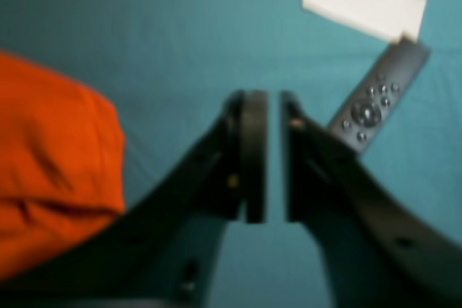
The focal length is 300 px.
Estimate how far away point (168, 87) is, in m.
0.28
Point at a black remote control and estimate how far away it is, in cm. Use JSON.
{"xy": [366, 109], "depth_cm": 29.0}
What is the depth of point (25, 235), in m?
0.21
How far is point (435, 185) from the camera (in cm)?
29.1
